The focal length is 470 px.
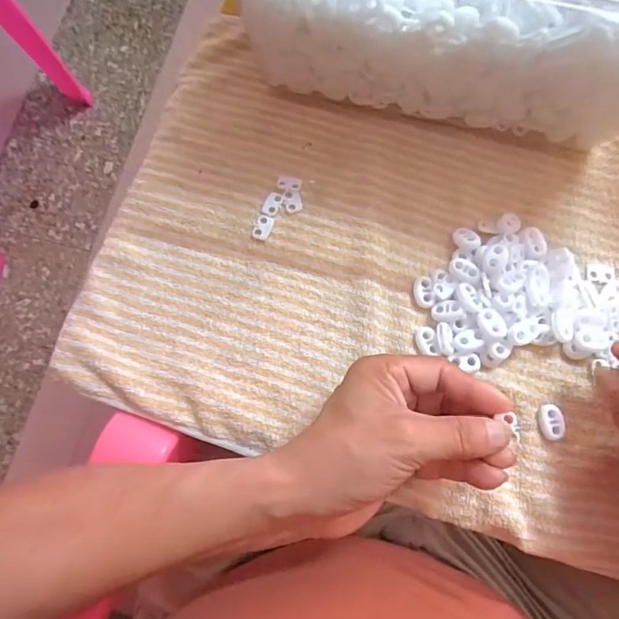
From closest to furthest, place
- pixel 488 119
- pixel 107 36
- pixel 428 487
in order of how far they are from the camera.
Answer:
pixel 428 487 → pixel 488 119 → pixel 107 36

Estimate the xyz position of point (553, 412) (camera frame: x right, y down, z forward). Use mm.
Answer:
(158, 67, 306)

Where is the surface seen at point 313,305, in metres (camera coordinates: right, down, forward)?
(0.003, -0.003, 0.331)

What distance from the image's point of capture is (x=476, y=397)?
0.852 ft

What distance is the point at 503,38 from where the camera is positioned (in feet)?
0.86

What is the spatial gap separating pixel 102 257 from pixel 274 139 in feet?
0.51

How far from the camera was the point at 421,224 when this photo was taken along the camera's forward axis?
344 millimetres

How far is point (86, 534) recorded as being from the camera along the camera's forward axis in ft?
0.81

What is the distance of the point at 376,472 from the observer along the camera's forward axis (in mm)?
228

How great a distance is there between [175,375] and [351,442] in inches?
5.53

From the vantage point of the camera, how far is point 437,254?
0.34 m

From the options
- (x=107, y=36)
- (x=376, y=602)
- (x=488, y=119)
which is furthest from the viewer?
(x=107, y=36)

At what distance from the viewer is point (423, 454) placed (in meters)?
0.23

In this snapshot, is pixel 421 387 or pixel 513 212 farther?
pixel 513 212

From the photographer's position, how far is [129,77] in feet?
3.27

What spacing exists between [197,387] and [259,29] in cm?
23.6

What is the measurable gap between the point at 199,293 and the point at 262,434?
108 mm

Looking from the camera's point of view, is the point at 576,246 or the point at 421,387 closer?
the point at 421,387

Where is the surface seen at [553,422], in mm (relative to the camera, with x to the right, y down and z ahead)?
(157, 73, 304)

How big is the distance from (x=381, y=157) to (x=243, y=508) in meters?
0.26

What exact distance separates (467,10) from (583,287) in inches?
7.59

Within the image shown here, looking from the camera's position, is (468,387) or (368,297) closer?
(468,387)

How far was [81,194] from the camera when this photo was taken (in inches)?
36.80
